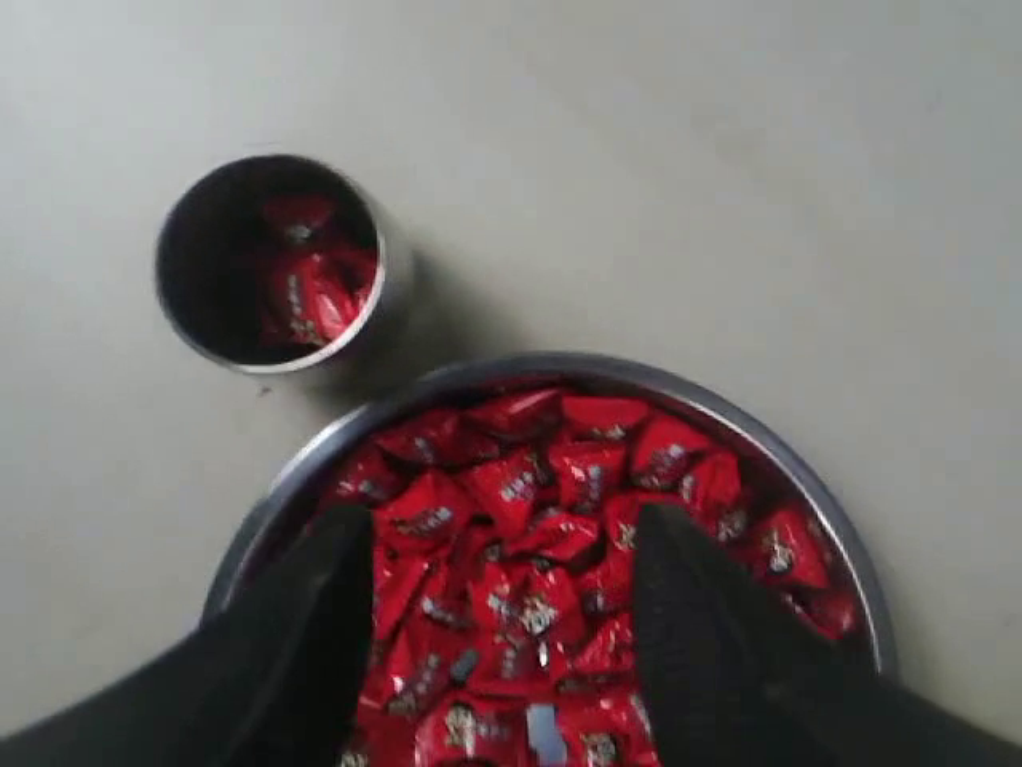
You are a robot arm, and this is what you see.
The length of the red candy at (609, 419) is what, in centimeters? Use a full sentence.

Physically, the red candy at (609, 419) is about 2.7cm in length.

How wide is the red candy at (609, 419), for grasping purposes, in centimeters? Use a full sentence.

A gripper closing on the red candy at (609, 419) needs an opening of about 1.5cm.

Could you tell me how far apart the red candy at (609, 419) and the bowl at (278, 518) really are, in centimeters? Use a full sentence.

In the real scene, the red candy at (609, 419) and the bowl at (278, 518) are separated by 11.6cm, point to point.

